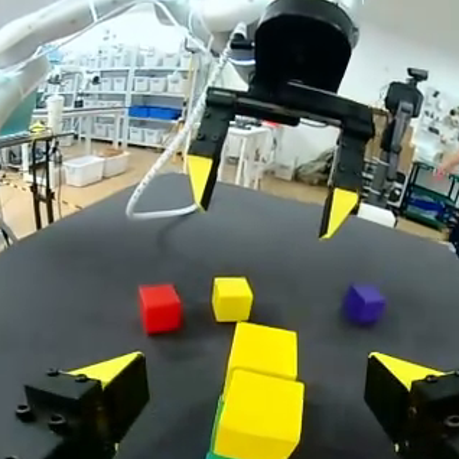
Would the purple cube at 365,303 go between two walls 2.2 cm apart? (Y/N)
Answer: N.
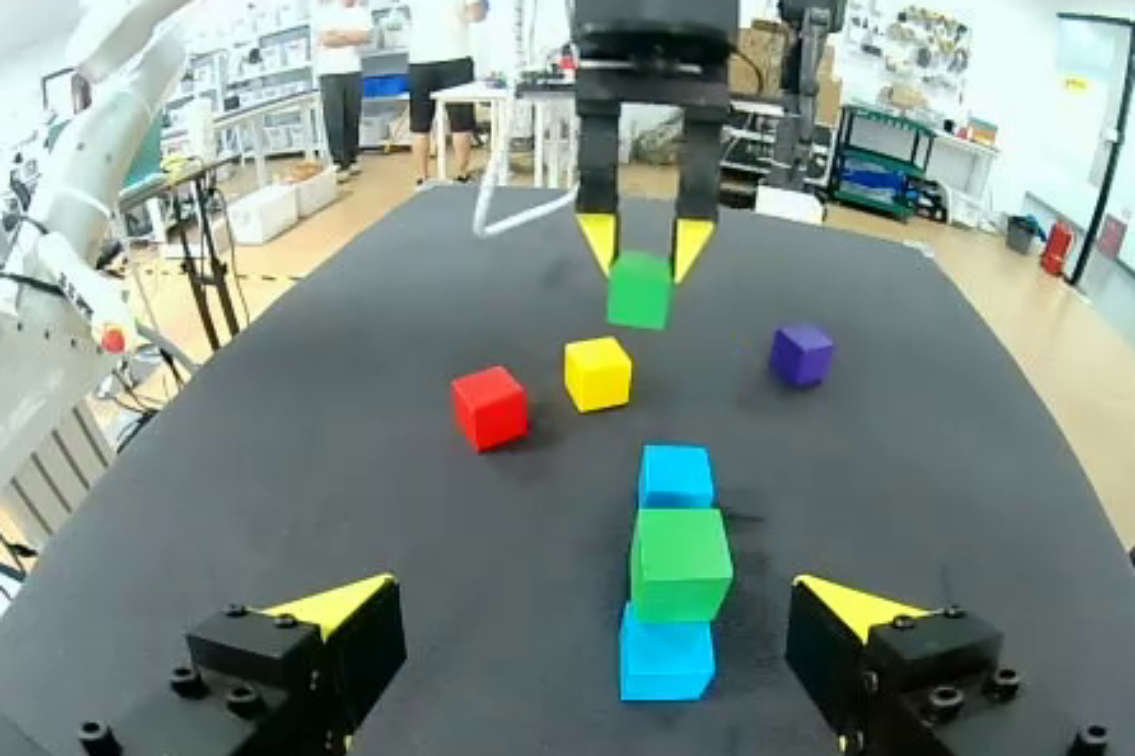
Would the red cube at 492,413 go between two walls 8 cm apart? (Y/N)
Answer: Y.
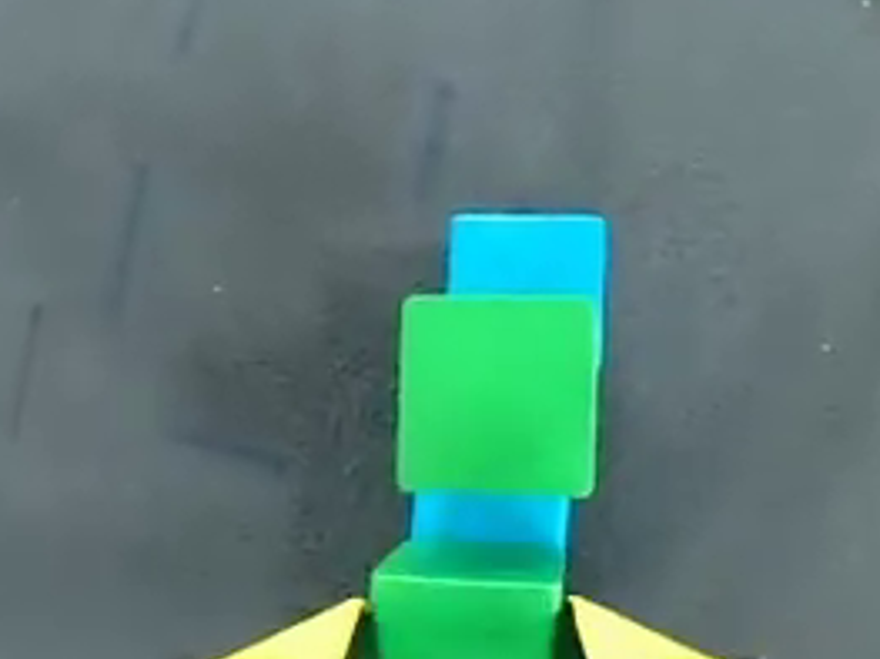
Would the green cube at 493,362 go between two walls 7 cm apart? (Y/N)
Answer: Y.
